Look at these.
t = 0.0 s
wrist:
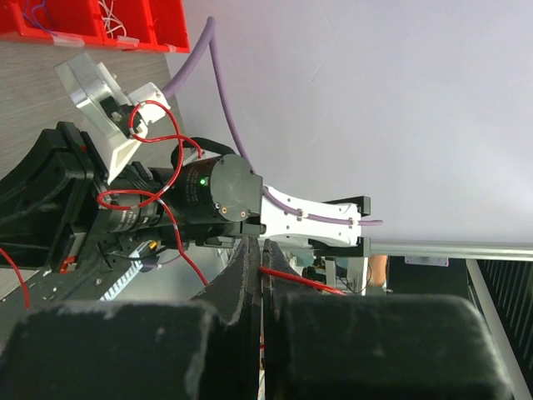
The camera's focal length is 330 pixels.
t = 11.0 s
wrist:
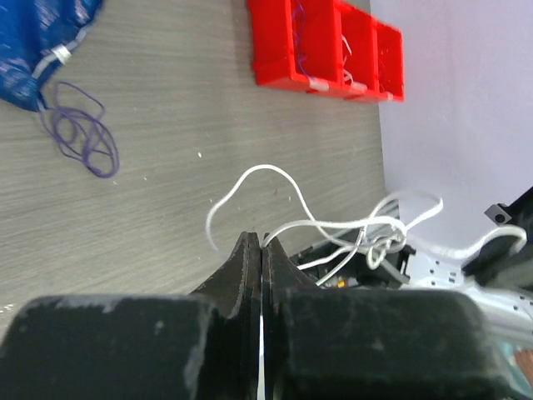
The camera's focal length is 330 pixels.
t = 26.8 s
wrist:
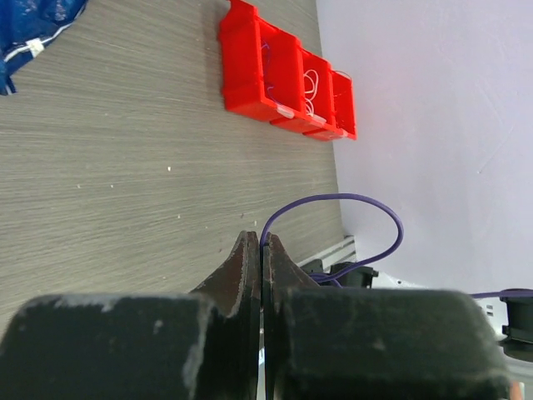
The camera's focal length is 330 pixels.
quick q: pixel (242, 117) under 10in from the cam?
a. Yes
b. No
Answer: b.
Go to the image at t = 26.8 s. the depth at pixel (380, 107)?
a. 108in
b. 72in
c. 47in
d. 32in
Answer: d.
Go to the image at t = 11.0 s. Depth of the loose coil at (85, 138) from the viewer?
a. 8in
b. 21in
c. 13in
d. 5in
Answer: c.
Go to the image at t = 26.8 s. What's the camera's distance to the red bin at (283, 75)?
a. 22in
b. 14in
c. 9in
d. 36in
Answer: a.
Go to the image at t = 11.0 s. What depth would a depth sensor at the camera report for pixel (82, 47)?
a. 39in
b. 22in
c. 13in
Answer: c.
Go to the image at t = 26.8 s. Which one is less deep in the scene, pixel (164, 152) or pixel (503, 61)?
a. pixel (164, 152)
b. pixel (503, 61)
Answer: a.
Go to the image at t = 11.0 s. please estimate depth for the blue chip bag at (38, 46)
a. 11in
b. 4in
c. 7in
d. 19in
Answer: a.
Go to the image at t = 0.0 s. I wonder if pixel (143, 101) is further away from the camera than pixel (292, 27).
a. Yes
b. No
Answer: b.
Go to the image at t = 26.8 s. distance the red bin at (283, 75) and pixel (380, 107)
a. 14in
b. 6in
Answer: a.
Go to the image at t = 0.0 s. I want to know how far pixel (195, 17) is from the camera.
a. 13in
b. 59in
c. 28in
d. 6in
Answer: c.
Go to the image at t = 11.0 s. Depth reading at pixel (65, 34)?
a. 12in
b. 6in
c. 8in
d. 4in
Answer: a.
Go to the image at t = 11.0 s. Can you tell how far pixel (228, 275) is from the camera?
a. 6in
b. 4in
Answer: b.
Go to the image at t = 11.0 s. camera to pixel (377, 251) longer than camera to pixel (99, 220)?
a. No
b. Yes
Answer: b.
